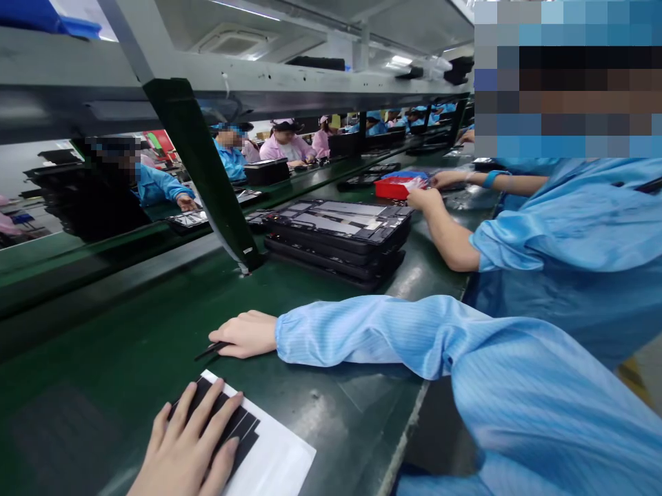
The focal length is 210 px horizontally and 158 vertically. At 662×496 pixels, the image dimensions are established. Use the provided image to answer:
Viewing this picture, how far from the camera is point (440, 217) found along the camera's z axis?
1.632 feet

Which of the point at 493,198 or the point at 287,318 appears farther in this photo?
the point at 493,198

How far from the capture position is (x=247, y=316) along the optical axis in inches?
11.33

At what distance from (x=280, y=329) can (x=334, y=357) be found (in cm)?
7.7

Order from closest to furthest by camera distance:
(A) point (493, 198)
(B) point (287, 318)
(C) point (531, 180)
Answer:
(B) point (287, 318) → (C) point (531, 180) → (A) point (493, 198)

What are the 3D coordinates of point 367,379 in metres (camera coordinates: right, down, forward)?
(0.038, 0.198, 0.255)

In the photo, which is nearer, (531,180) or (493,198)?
(531,180)

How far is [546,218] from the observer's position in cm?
34.4

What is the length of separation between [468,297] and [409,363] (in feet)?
1.355

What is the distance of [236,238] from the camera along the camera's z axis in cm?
38.2

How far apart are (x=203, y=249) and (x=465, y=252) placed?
617mm

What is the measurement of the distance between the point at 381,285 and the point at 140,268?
60.2 cm

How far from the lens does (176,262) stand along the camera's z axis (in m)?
0.505

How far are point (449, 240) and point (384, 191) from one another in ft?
1.517

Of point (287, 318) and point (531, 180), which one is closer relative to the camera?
point (287, 318)

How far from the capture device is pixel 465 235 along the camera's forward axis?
41.7cm

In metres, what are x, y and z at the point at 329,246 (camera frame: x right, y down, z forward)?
(-0.007, -0.003, 0.364)

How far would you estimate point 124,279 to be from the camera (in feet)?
1.458

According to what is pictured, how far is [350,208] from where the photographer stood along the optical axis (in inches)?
17.16

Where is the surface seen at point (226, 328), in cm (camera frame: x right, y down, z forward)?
(-14.0, 14.3, 26.4)

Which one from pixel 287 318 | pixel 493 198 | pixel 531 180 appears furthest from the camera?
pixel 493 198

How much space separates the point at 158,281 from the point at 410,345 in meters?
0.523

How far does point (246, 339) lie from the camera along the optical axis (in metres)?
0.259
